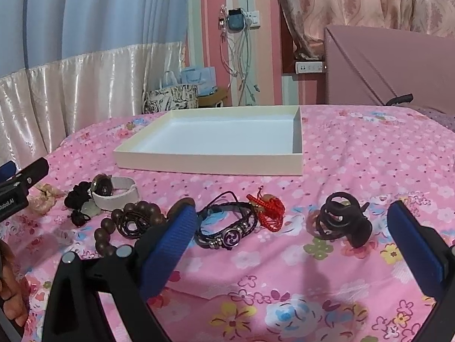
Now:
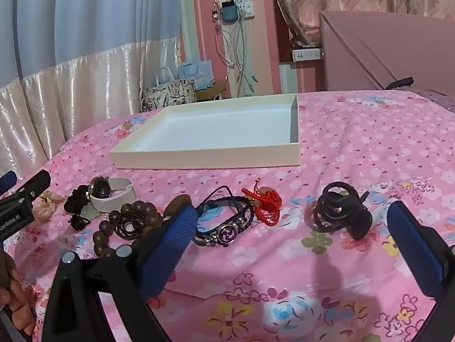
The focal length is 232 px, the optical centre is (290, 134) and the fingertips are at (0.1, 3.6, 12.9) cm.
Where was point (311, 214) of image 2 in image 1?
[313, 222]
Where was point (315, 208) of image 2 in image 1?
[317, 217]
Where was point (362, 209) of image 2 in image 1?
[362, 218]
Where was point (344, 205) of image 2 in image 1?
[345, 214]
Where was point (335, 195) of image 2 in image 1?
[337, 204]
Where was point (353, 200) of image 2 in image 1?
[355, 210]
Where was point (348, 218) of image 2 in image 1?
[349, 226]
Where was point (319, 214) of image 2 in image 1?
[322, 221]
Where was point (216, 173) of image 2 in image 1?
[220, 179]
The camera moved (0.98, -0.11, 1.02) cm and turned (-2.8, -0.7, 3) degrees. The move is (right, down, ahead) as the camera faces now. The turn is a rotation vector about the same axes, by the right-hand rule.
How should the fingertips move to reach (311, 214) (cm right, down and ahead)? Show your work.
In image 1: (313, 222)
Lens distortion: small
Without the rotation = (313, 222) rotated by (2.8, 0.7, -3) degrees = (320, 208)
Parallax in x = 320 − 311 = 9 px, too small to triangulate
Depth by eye ≈ 22.1 cm
Right of the camera ≈ 2.1 cm
Down from the camera ≈ 7.9 cm
From the fingertips = (right, down, depth) − fingertips = (2.1, 7.9, 22.1) − (0.1, 3.6, 12.9) = (2.0, 4.3, 9.2) cm
Between the fingers? no
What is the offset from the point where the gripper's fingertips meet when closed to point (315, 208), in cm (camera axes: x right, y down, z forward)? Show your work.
In image 1: (317, 217)
Lens distortion: small
Without the rotation = (317, 217) rotated by (2.8, 0.7, -3) degrees = (323, 203)
Parallax in x = 323 − 315 = 8 px, too small to triangulate
Depth by eye ≈ 22.7 cm
Right of the camera ≈ 2.5 cm
Down from the camera ≈ 7.5 cm
From the fingertips = (right, down, depth) − fingertips = (2.5, 7.5, 22.7) − (0.1, 3.6, 12.9) = (2.4, 3.9, 9.8) cm
Between the fingers? no
